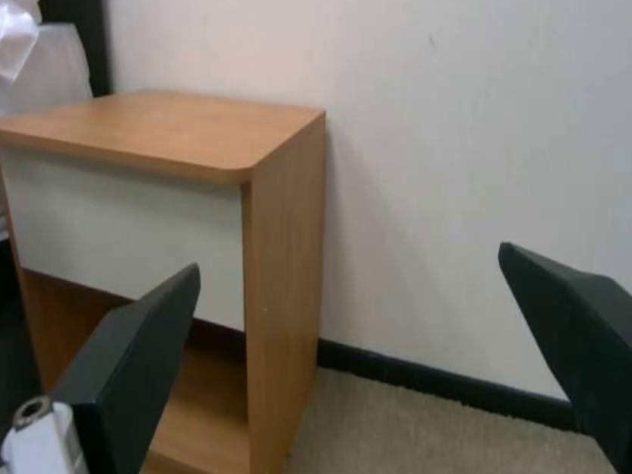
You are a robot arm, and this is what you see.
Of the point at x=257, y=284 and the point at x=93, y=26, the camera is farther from the point at x=93, y=26.
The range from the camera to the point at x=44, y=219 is 50.3 centimeters.
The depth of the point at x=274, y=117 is 60.3 centimeters.
